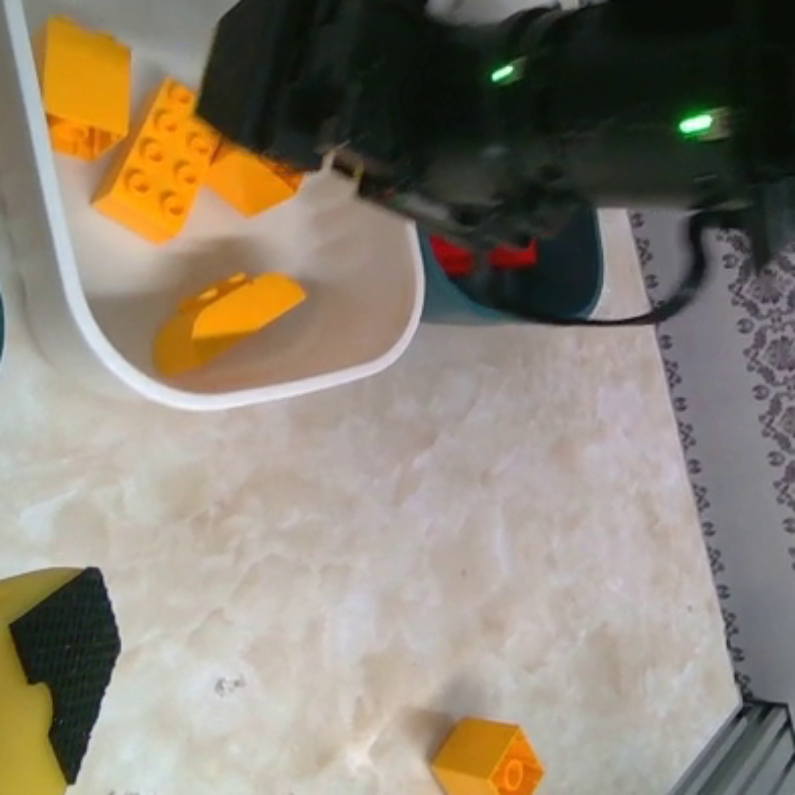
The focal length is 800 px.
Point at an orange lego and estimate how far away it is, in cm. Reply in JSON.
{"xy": [83, 65], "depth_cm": 29.6}
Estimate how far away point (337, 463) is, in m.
0.39
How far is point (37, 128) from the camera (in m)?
0.25
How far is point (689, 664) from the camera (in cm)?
60.3
